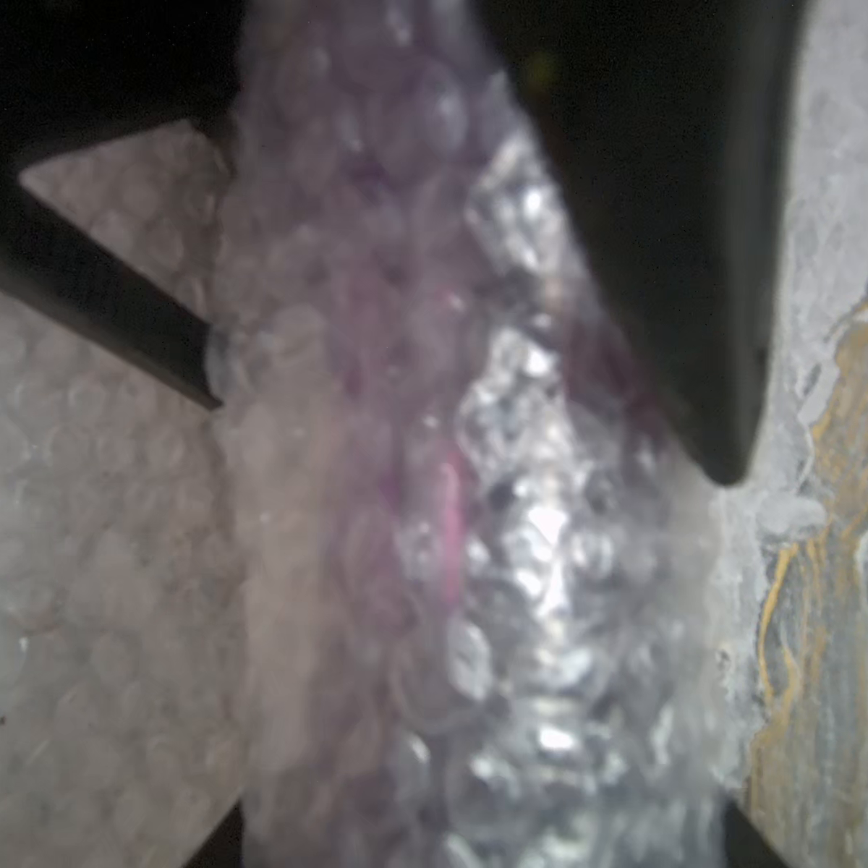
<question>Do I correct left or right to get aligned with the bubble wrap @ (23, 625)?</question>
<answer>left</answer>
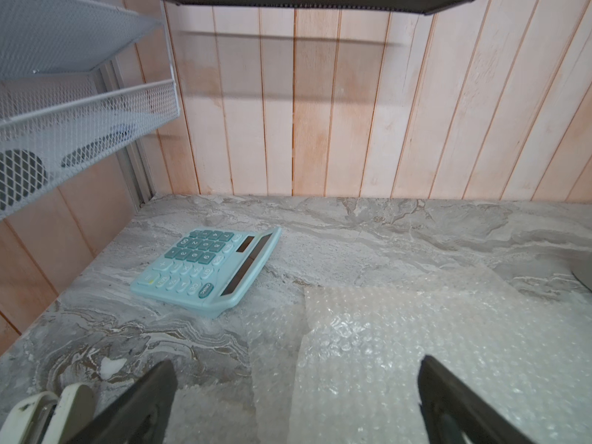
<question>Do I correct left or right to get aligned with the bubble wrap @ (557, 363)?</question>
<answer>right</answer>
